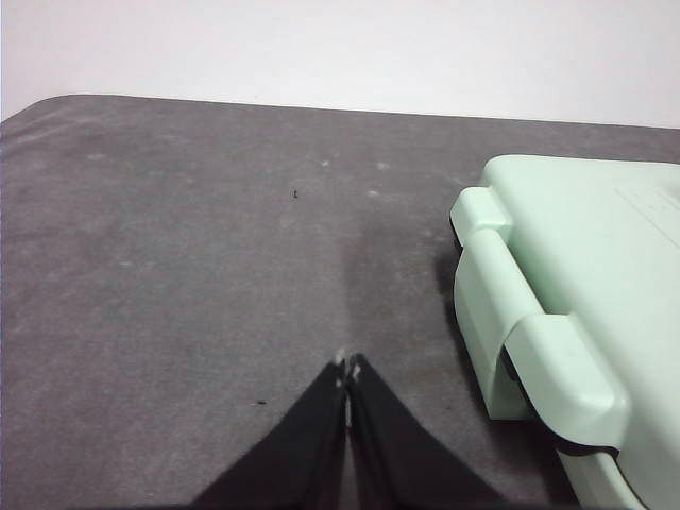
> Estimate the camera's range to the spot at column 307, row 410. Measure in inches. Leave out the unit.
3.6
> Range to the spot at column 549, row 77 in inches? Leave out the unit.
26.6
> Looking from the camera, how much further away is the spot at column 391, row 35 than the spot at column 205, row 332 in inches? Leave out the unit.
13.3
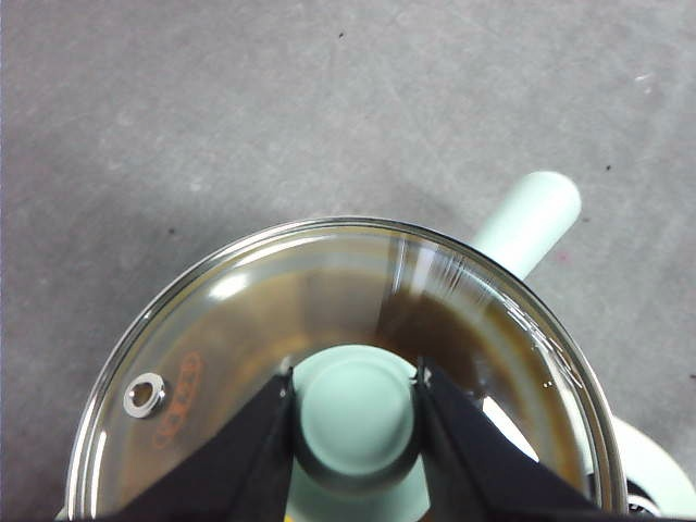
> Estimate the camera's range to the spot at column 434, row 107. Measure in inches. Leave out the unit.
15.7
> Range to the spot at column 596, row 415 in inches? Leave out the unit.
6.0
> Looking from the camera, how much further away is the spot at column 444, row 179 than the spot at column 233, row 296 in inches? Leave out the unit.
7.9
